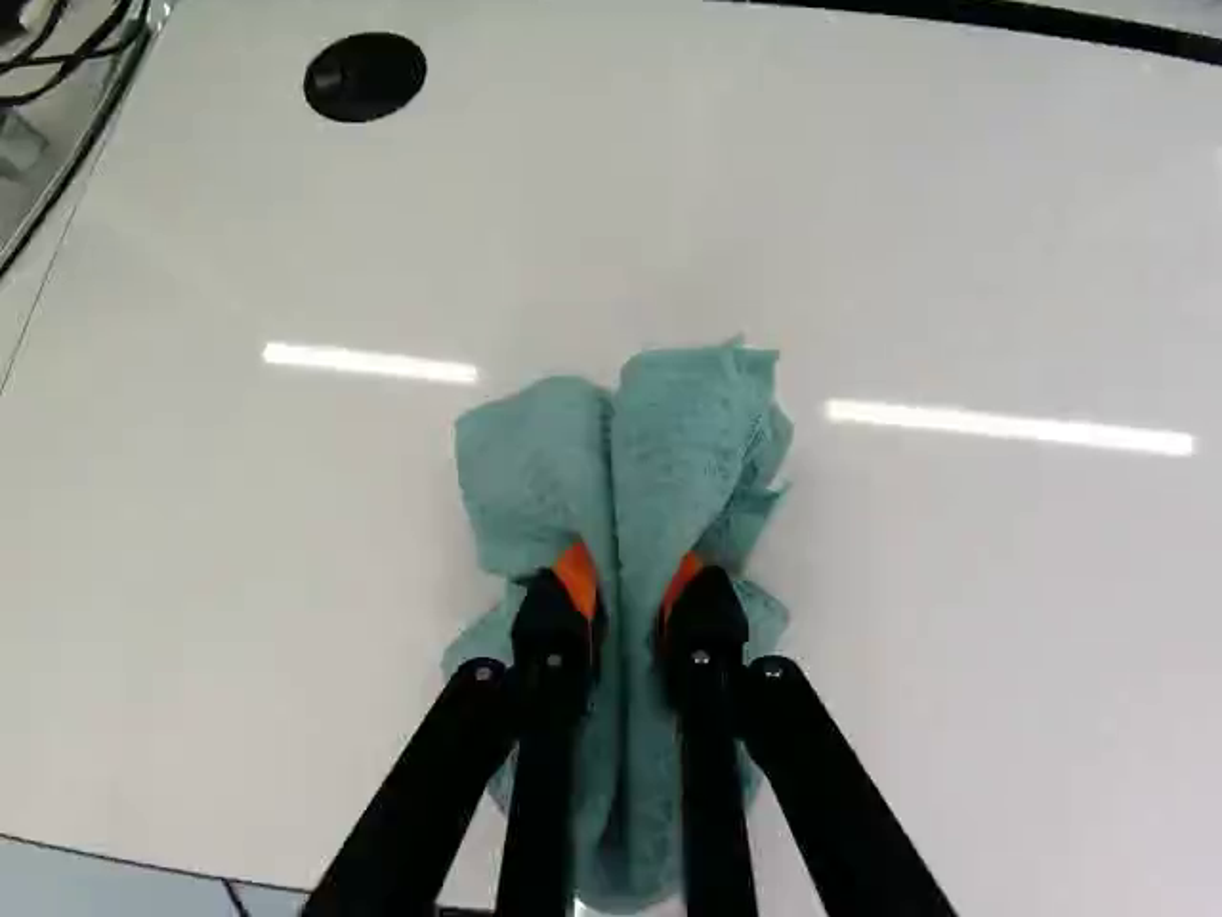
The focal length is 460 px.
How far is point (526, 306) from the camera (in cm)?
27.7
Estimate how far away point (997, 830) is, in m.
0.215
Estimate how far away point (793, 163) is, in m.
0.303
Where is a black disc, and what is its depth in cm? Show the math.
Pixel: (363, 79)
Edges: (304, 78), (424, 78)
Span in the image = 424 - 304 = 120 px
Actual span ≈ 8.7 cm
Depth = focal length · actual span / span in the image = 460 · 8.7 / 120 = 33.3 cm
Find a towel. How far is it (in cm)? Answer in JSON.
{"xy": [669, 447], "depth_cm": 15.6}
